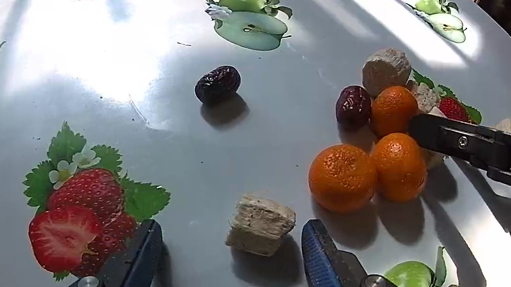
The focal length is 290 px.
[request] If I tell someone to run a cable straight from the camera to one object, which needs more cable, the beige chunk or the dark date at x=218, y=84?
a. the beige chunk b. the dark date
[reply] b
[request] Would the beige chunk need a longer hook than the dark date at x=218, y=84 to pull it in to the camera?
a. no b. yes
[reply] a
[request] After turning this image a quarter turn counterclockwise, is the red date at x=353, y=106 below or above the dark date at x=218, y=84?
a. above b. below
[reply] a
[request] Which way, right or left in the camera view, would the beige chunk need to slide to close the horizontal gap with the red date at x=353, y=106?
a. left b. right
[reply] b
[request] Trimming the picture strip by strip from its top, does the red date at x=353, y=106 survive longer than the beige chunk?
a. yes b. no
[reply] b
